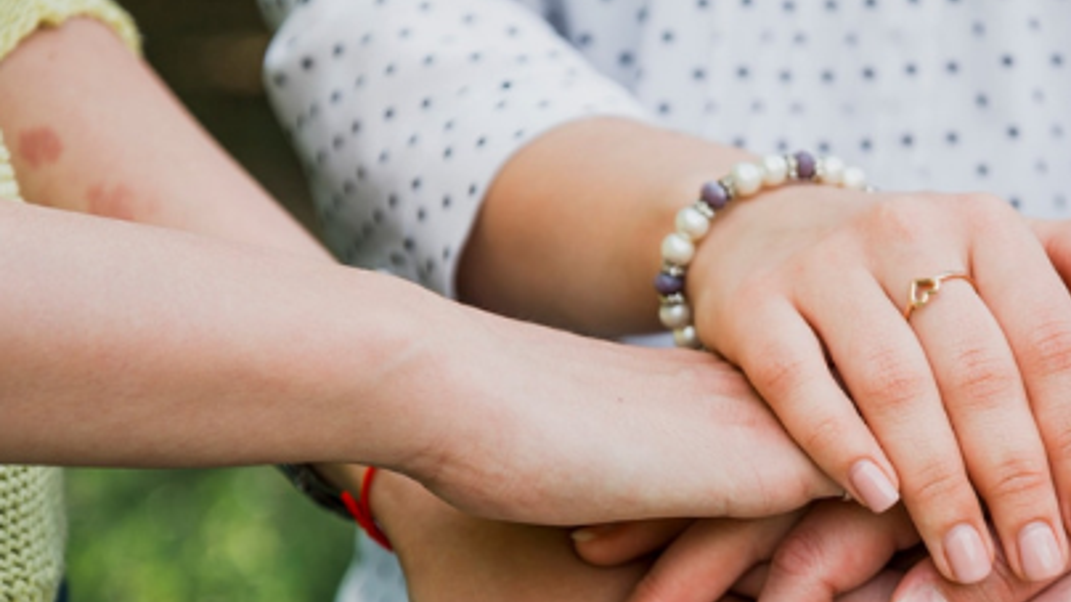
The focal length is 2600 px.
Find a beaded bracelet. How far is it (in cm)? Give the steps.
Position in the image: (722, 200)
Opposite edges: (658, 293), (807, 152)
Size in pixels = sqrt((807 - 658)**2 + (293 - 152)**2) = 205 px
True size ~ 5.2 cm
Distance from the camera = focal length * true size / size in pixels = 2600 * 5.2 / 205 = 66.0 cm
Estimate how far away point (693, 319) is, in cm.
66.8
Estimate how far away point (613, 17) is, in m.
0.719
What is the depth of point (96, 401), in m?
0.542
